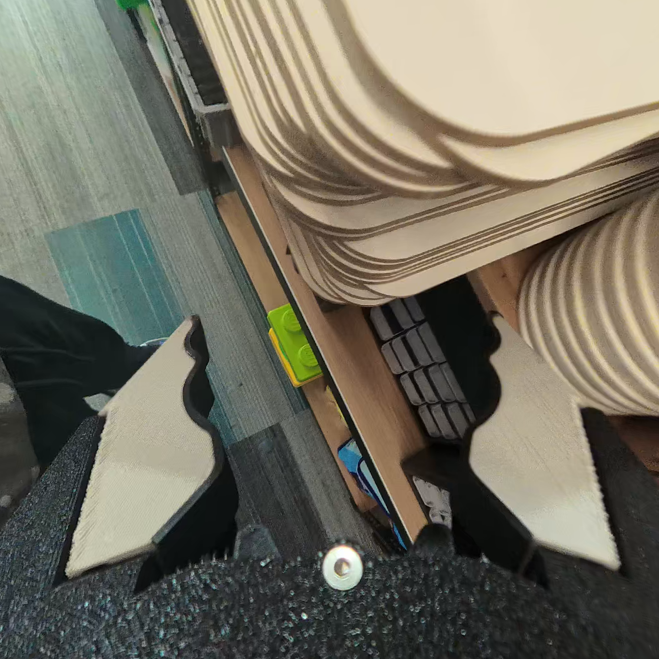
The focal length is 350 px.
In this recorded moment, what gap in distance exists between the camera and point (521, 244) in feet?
0.434

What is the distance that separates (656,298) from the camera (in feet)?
0.370

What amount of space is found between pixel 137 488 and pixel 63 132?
1.731 m

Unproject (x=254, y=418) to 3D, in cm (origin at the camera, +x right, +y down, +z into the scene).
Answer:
(-25.9, 31.9, 122.6)

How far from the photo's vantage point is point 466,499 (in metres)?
0.068

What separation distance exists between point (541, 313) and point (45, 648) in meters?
0.179

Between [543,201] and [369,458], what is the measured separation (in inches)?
21.87

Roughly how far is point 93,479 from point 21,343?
493 mm

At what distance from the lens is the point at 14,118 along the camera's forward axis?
132.5 centimetres

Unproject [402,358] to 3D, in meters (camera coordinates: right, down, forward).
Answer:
(0.116, 0.047, 0.542)

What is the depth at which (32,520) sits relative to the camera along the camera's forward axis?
0.063 m

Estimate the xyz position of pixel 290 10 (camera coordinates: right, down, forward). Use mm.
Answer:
(-6, -51, 59)

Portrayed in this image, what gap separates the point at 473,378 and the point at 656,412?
0.974 ft

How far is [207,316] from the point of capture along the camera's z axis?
1277mm

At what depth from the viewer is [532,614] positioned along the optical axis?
0.044m

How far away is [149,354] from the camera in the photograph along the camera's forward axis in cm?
110.4

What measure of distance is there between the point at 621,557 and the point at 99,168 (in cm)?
166.7

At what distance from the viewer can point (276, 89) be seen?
2.59 inches
